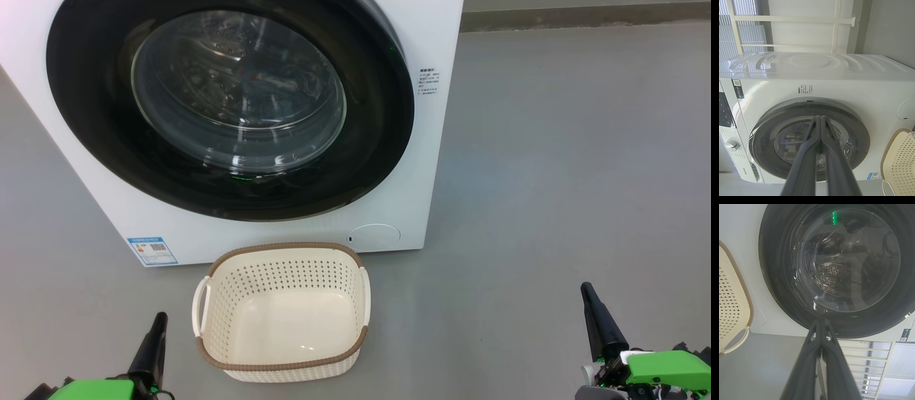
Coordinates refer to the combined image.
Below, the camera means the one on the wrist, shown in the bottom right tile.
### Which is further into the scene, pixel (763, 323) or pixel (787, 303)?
Pixel (763, 323) is farther.

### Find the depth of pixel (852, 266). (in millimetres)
Close to 409 mm.

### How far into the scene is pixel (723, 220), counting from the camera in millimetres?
Its depth is about 394 mm.

